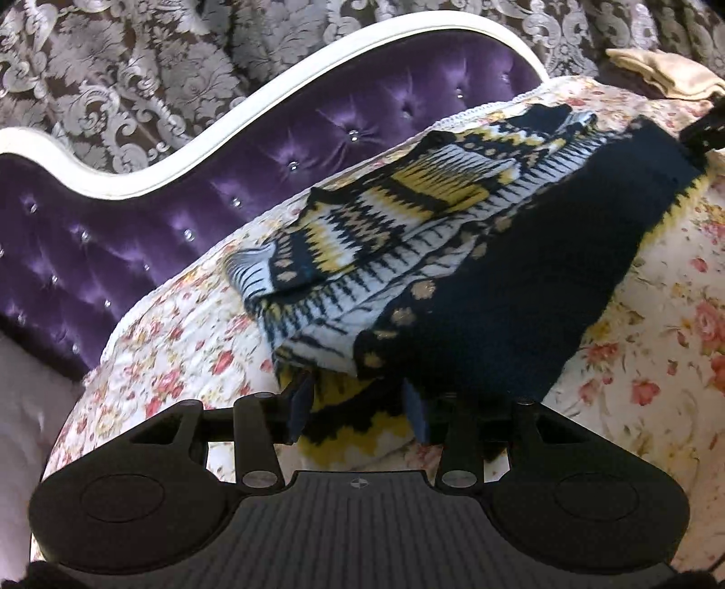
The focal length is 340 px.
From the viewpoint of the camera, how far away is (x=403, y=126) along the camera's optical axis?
432 mm

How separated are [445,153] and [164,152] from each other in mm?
422

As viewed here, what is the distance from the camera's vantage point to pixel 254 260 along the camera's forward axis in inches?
11.21

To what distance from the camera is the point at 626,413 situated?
0.104 metres

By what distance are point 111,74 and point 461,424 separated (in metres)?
0.613

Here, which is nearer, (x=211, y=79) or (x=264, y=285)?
(x=264, y=285)

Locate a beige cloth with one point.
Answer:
(662, 73)

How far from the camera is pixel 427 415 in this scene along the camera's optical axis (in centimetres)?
9.7

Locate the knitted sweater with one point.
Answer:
(476, 254)

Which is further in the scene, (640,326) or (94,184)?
(94,184)

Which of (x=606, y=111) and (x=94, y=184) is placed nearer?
(x=606, y=111)

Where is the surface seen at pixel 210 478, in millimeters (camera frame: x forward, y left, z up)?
(57, 30, -36)

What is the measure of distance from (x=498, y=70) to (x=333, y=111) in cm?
28.1

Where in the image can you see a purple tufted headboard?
(254, 181)

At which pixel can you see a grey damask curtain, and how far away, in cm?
(136, 68), 35.5 cm

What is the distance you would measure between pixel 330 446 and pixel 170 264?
1.420 ft

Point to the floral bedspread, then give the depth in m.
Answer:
[181, 363], 0.278 m

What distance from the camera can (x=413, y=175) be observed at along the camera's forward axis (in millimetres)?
319

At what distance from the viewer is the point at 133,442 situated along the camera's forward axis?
2.65 inches

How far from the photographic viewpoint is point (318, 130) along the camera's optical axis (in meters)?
0.417

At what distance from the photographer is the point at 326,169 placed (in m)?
0.443

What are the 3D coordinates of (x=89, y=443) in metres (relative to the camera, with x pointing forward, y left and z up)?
(0.248, 0.284, -0.149)
